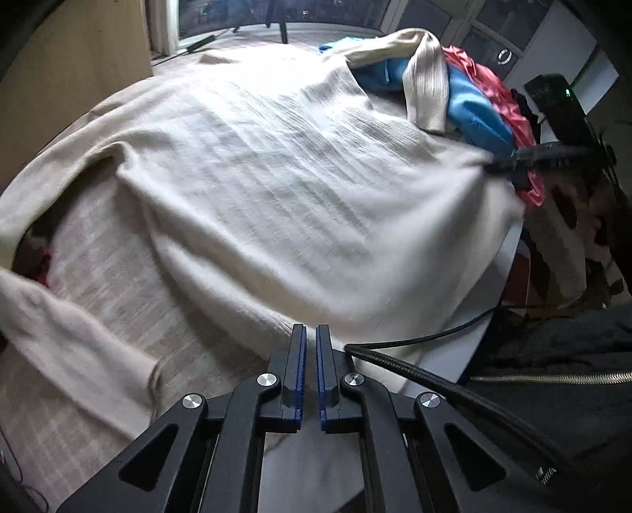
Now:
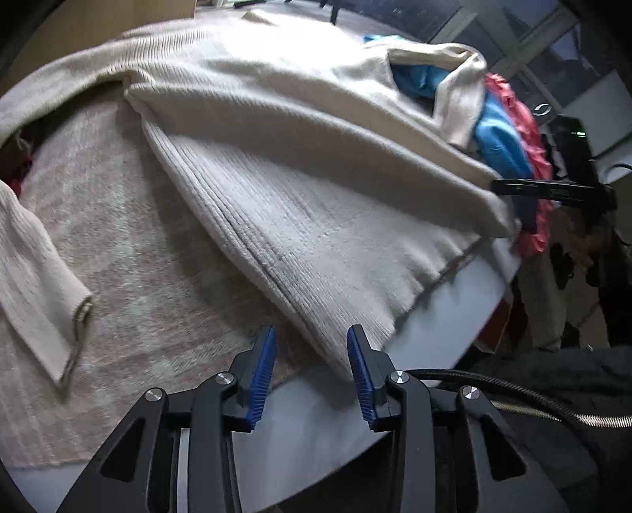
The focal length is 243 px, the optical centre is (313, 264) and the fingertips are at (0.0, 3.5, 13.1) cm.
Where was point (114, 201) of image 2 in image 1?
[150, 276]
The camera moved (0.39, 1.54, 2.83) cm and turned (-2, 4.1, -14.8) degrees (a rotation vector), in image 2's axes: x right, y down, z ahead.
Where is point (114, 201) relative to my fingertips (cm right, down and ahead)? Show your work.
Match in image 1: (150, 276)
Lens distortion: too large to triangulate
Estimated depth ≈ 13.4 cm
Right of the camera ≈ -15.2 cm
Down from the camera ≈ -4.9 cm
Offset = (right, down, depth) − fingertips = (-15.2, -4.9, 13.4) − (0.0, 3.5, 13.1) = (-15.2, -8.4, 0.3) cm
If I closed now, would that point be between the fingertips? no
